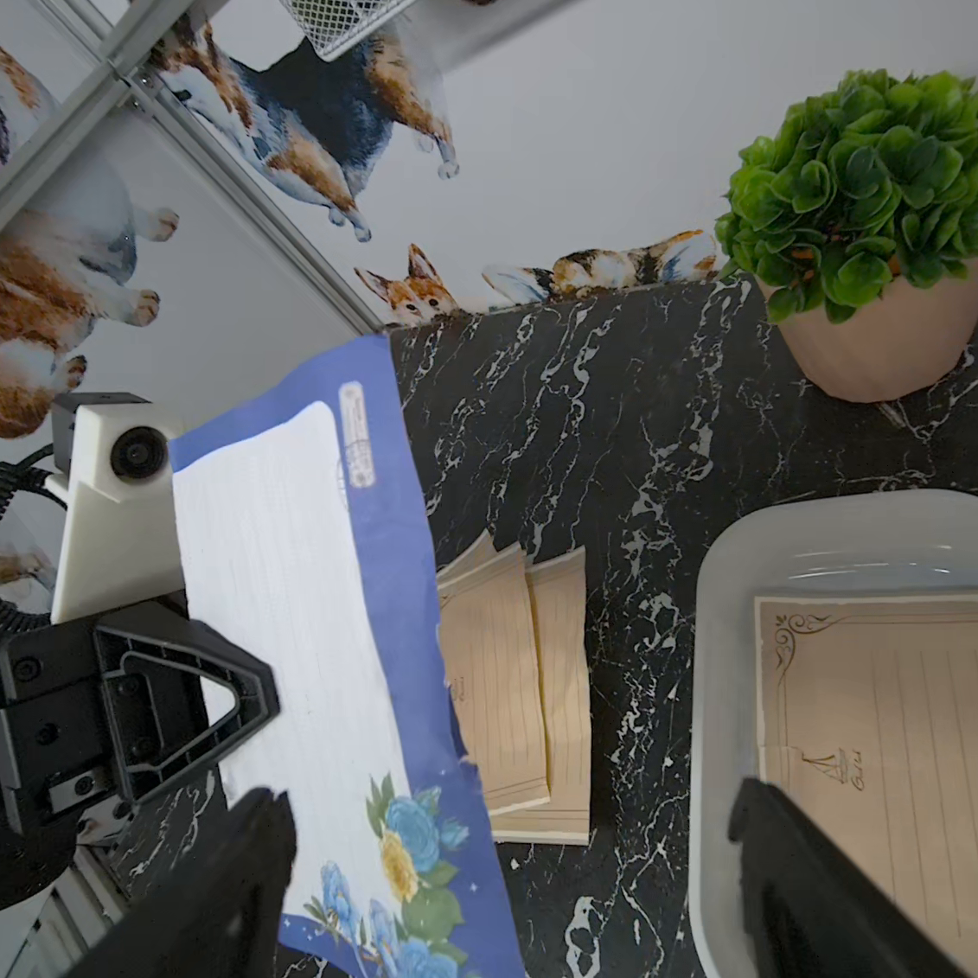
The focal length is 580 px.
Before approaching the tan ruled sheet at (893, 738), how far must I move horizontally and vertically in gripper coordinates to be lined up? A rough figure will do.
right by 20 cm, down by 16 cm
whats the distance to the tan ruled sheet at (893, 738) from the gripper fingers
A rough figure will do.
31 cm
